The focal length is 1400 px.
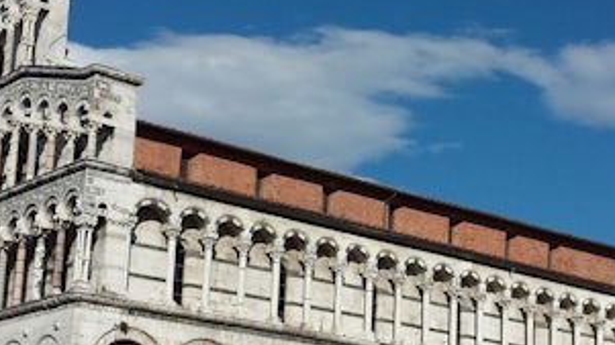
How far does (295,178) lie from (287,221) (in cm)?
394

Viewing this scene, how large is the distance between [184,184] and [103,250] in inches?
113

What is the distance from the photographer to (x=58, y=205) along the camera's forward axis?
113 feet

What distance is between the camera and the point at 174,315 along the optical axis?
34410mm

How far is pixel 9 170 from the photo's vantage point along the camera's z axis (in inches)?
1459

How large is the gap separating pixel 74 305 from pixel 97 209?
2.37 metres

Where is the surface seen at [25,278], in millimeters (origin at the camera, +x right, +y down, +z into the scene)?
(-7061, 2670, 35387)

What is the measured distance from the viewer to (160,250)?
34966 mm

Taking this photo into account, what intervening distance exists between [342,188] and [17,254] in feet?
34.6

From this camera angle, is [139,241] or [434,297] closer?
[139,241]

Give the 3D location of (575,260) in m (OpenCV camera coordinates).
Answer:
(9.36, 3.08, 48.72)

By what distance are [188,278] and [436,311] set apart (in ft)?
28.5

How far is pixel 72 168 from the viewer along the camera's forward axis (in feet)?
112

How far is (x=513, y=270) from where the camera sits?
1688 inches

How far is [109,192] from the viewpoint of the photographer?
33855mm

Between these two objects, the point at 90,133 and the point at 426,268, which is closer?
the point at 90,133

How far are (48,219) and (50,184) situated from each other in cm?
91

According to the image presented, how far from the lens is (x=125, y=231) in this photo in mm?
33973

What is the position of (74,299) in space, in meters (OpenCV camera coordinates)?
(-5.42, 2.95, 32.82)

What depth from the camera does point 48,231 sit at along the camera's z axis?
3458 centimetres
